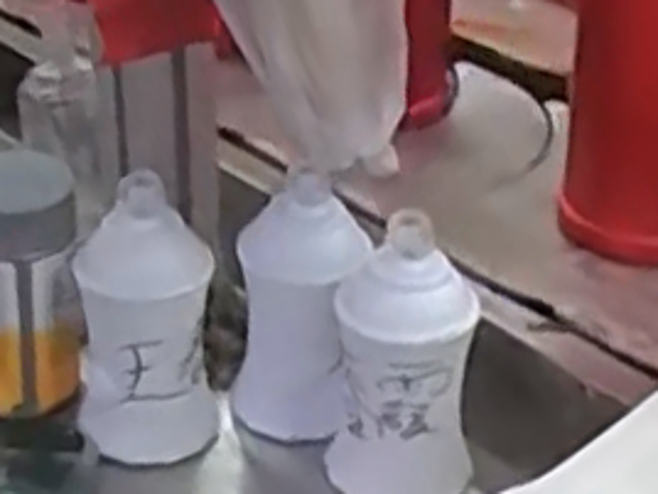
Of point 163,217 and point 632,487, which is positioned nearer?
point 632,487

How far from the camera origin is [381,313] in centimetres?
55.4

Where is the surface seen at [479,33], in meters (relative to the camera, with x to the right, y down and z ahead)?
(0.095, -0.134, 0.904)

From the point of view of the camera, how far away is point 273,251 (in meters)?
0.586

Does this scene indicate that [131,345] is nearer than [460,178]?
Yes

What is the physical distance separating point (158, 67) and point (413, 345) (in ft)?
0.566

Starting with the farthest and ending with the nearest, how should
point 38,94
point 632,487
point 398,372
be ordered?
point 38,94 > point 398,372 > point 632,487

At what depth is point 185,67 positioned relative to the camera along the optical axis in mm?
632

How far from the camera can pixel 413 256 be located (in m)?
0.547

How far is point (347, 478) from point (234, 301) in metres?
0.116

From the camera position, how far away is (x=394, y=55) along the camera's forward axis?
1.656 feet

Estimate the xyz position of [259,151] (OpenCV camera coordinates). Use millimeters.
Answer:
(-39, -53, 799)

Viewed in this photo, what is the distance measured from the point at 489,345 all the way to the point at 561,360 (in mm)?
33

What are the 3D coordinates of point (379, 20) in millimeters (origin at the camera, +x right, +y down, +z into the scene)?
(17, -79, 499)

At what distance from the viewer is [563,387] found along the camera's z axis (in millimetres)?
607

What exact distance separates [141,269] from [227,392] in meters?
0.105

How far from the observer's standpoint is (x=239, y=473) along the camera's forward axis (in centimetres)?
61.0

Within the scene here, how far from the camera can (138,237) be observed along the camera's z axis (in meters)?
0.567

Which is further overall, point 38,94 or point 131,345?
point 38,94

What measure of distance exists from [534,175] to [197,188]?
20.8cm

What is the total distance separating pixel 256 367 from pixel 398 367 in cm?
8.5

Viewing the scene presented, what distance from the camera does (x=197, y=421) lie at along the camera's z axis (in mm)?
609

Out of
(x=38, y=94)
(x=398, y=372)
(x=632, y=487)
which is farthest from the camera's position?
(x=38, y=94)
